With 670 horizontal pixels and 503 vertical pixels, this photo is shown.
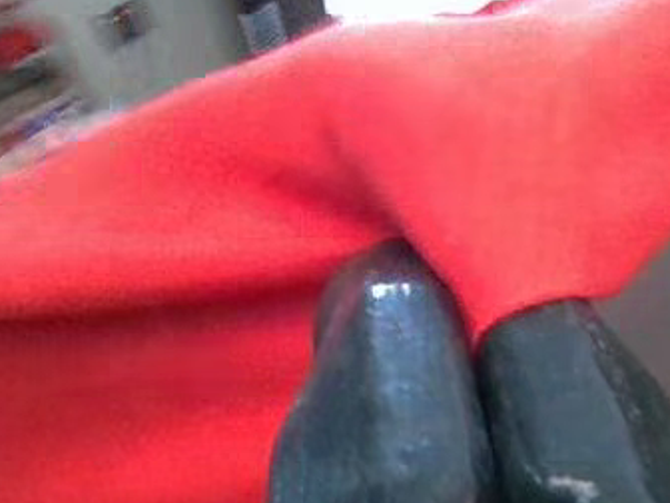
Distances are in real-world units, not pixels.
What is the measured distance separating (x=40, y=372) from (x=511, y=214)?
0.242ft

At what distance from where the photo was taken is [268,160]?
0.099 metres

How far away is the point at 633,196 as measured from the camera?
0.083m

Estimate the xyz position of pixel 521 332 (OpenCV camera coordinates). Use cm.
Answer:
(1.5, 0.7, 6.4)

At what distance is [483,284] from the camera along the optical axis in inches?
2.75

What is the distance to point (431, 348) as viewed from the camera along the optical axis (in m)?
0.063

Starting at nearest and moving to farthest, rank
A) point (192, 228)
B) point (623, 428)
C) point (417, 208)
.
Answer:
point (623, 428) < point (417, 208) < point (192, 228)

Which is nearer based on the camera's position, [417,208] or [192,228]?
[417,208]

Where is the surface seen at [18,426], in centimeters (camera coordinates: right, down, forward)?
(-4.6, 2.6, 11.8)

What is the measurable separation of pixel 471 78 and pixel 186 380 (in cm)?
5.5

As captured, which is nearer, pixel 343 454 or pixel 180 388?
pixel 343 454

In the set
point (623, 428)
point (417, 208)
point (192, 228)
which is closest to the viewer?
point (623, 428)

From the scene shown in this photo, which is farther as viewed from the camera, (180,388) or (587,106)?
(180,388)

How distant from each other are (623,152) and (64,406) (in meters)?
0.082

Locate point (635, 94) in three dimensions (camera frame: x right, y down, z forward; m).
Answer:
(0.032, -0.017, 0.086)

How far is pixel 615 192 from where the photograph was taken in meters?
0.082

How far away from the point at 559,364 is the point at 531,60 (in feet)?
0.121

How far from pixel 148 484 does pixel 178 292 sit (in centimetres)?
2.9

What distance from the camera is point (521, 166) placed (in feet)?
0.258

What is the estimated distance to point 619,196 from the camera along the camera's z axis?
0.082 metres

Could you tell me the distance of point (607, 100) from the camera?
0.085 metres

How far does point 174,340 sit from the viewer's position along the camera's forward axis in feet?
0.353
